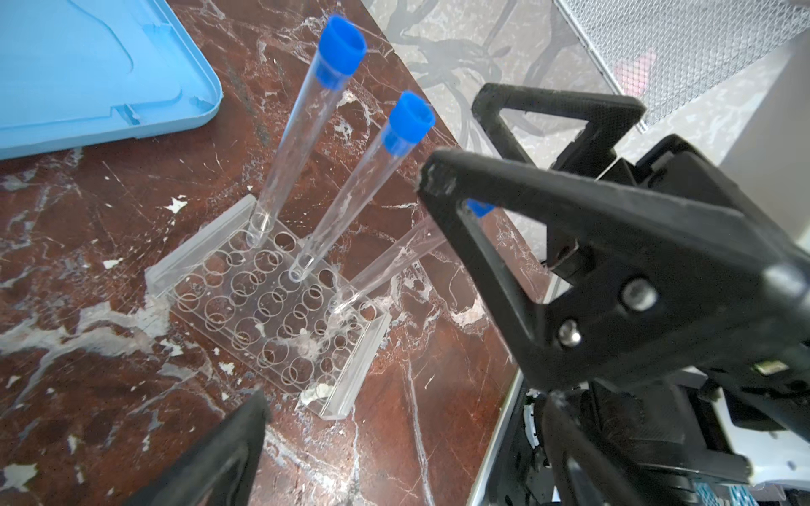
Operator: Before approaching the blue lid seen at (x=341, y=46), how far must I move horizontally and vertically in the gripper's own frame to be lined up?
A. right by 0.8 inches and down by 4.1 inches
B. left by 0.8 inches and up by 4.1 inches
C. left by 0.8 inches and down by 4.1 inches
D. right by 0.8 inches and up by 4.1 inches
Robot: B.
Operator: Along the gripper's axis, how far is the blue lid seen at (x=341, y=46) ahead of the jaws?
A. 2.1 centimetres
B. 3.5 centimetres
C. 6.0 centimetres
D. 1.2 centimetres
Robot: C.
